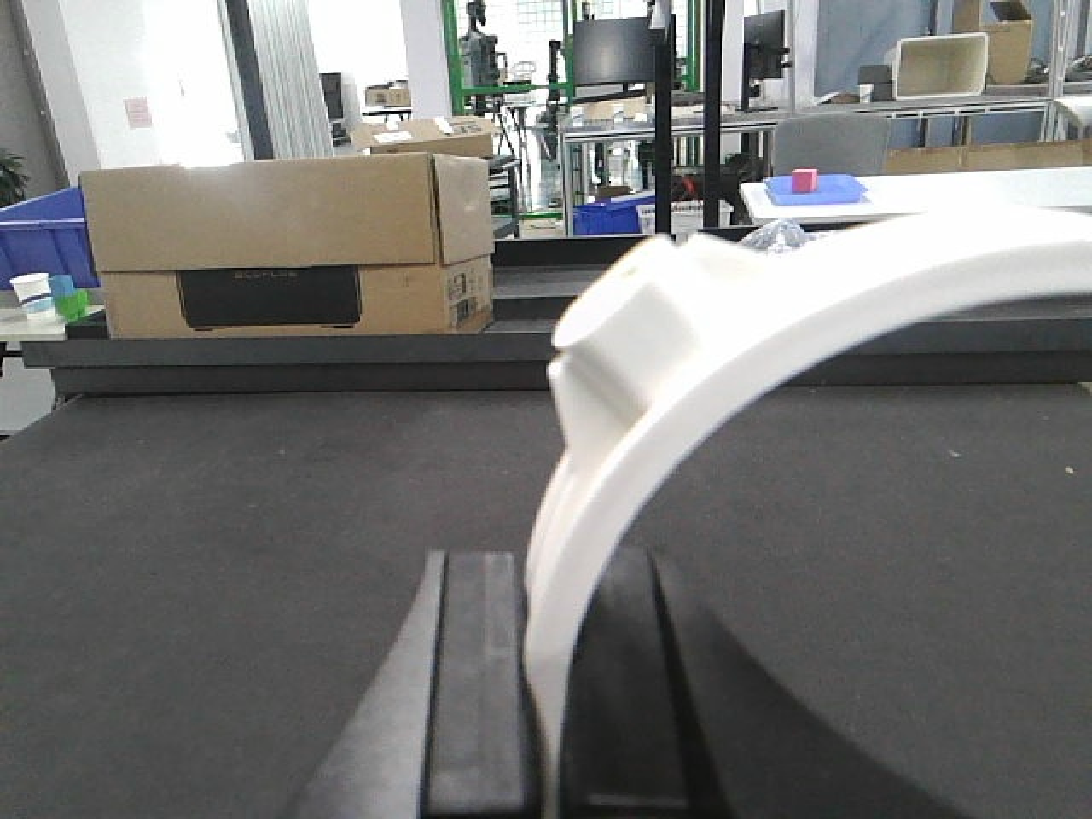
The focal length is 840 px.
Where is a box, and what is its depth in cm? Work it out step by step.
Pixel: (347, 246)
Endpoints: (95, 253), (492, 241)
Size in pixels = √((492 - 95)² + (253 - 241)²) = 397 px
True size ≈ 50.3 cm
Depth = focal length · true size / size in pixels = 840 · 50.3 / 397 = 106.4 cm
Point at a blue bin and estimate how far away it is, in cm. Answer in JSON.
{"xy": [36, 251], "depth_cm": 168.4}
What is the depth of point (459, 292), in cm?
108.2
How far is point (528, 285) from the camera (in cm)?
165.8
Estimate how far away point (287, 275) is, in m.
1.046
